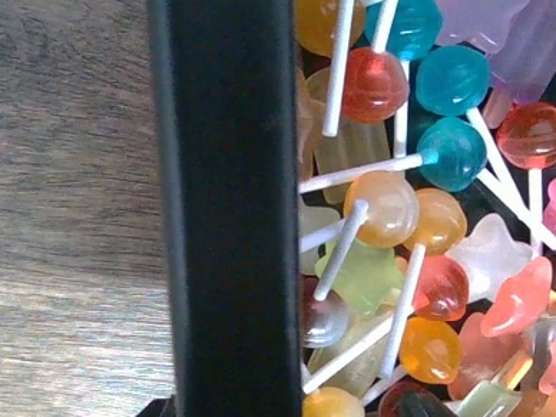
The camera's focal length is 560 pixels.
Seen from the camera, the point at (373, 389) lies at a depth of 12.9cm.
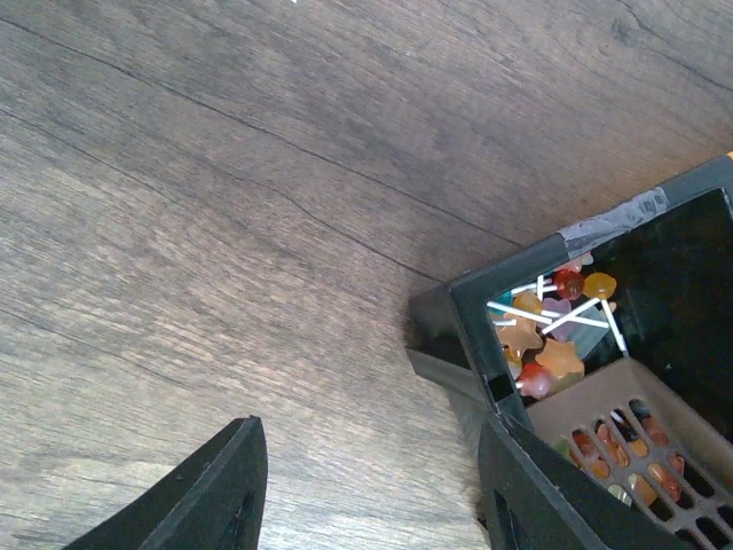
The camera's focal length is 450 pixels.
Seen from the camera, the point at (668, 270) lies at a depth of 18.7cm.
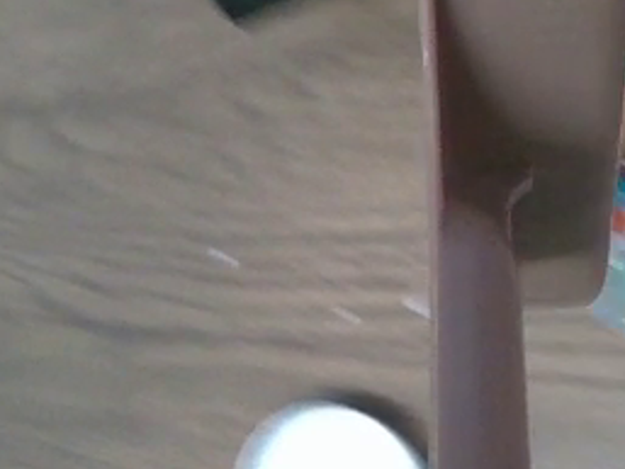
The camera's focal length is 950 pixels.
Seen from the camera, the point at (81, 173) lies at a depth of 47.8cm.
